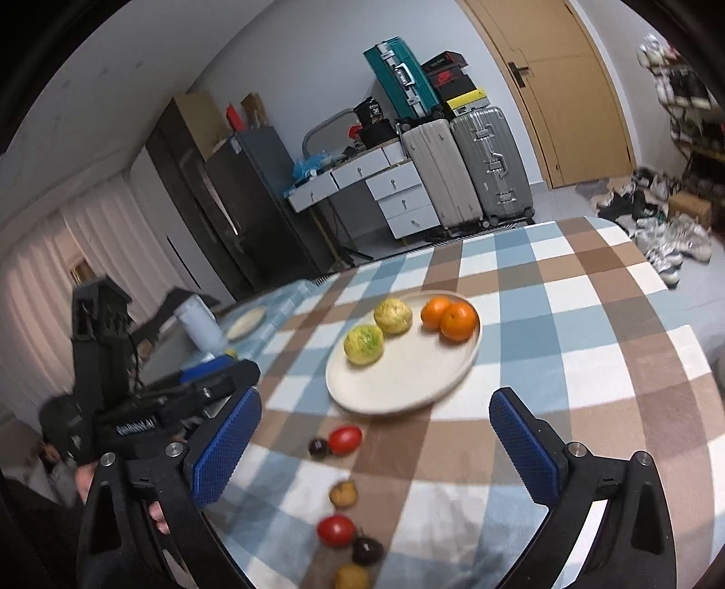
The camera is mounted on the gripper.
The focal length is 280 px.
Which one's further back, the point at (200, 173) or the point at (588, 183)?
The point at (200, 173) is farther.
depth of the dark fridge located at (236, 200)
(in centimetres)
Somewhere near 206 cm.
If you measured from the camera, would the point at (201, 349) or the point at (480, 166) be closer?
I'd say the point at (201, 349).
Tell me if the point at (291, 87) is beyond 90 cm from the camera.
yes
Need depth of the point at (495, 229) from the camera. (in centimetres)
Roughly 160 cm from the viewpoint.
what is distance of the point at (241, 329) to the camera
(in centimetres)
Looks like 98 cm.
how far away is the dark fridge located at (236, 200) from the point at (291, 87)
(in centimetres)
Straight line: 114 cm.
